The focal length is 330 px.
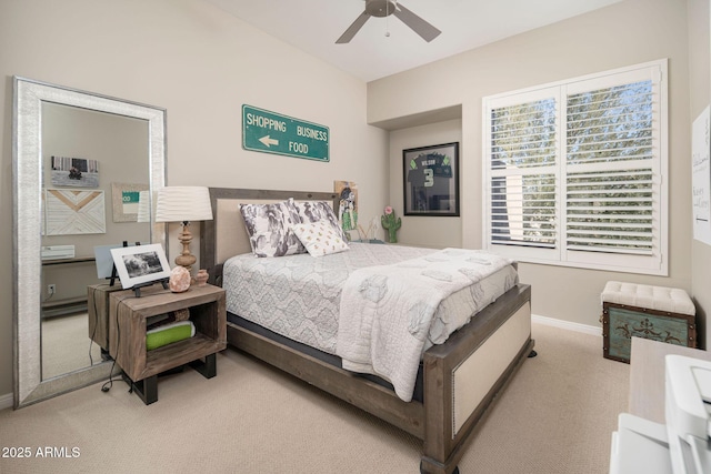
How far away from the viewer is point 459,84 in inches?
149

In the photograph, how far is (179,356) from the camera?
2088 millimetres

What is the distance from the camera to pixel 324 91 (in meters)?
4.00

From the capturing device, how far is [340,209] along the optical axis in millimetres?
4219

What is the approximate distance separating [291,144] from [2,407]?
2952 mm

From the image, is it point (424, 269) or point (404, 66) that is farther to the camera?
point (404, 66)

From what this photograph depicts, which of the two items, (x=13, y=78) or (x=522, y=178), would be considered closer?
(x=13, y=78)

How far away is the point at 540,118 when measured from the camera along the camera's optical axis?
3.26 meters

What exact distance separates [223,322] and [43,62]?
197 centimetres

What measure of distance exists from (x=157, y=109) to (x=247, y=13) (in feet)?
4.13

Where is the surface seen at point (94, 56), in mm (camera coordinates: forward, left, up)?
(2240, 1763, 1226)

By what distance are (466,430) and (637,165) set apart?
267 centimetres

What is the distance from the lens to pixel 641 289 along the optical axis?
2.64 m

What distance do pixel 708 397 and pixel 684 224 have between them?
278 centimetres

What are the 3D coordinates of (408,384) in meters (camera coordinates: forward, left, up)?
(1.43, -0.23, -0.64)

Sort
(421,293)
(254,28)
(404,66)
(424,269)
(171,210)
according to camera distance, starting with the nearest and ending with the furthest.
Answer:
(421,293), (424,269), (171,210), (254,28), (404,66)

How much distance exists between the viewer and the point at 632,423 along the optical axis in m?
0.71

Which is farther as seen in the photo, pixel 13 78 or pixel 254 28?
pixel 254 28

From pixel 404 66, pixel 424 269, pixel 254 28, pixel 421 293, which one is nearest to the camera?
pixel 421 293

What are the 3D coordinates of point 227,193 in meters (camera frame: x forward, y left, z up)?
(2.95, 1.14, 0.39)

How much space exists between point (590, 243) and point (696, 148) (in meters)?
1.07

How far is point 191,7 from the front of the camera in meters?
2.75

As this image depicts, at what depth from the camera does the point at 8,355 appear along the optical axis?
1956 mm
